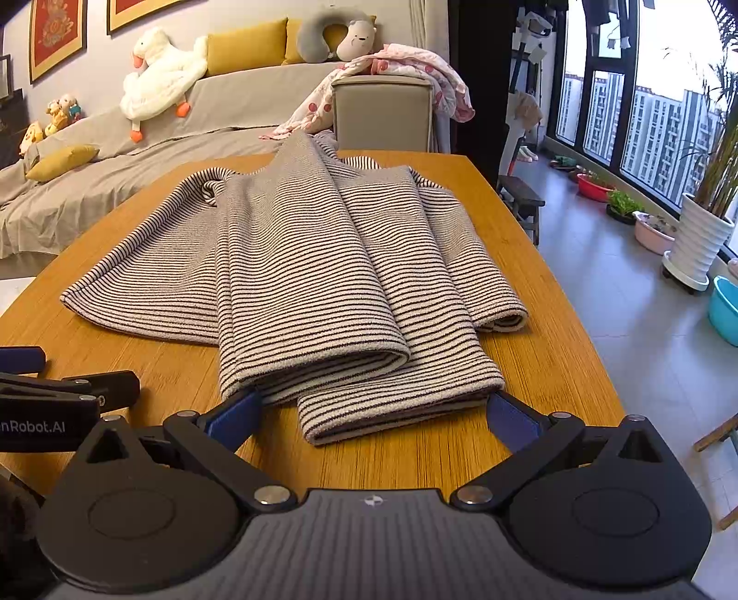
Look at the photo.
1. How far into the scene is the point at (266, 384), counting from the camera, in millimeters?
Roughly 138 mm from the viewpoint.
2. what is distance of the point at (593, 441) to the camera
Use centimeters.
I'd estimate 7.4 cm.
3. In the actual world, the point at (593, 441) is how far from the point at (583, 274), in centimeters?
Straight line: 152.1 cm.
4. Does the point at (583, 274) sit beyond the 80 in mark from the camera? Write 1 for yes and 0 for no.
0
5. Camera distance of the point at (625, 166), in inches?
85.9 in or so.
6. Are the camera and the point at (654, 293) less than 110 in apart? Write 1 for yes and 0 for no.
1
